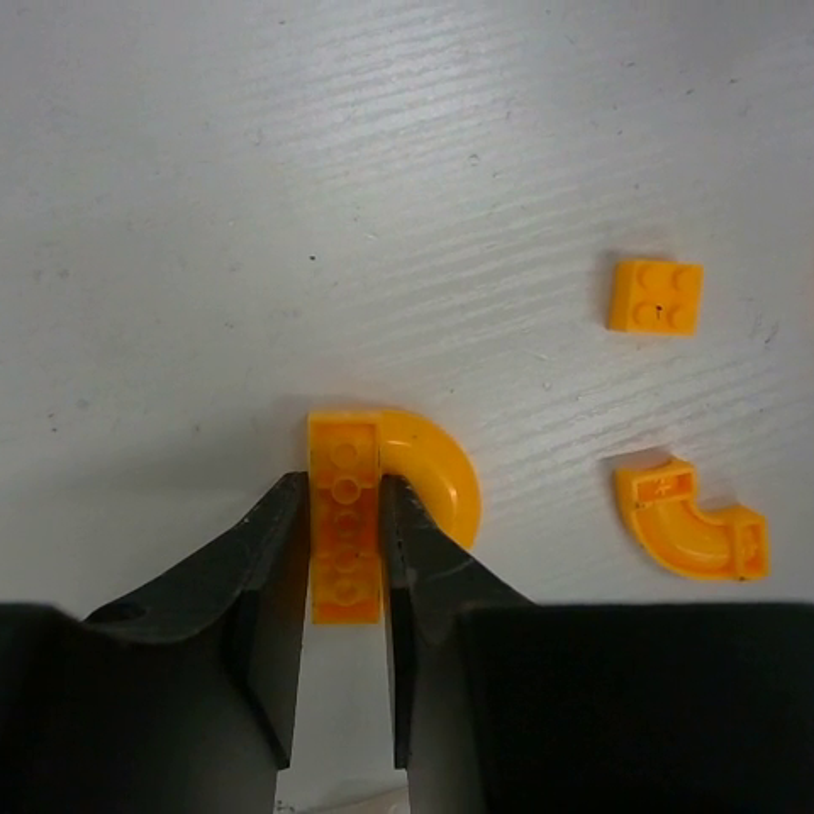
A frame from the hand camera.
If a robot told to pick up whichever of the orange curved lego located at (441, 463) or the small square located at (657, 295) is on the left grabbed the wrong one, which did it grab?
the small square

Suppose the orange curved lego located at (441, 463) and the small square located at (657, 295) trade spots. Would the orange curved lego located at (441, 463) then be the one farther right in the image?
yes

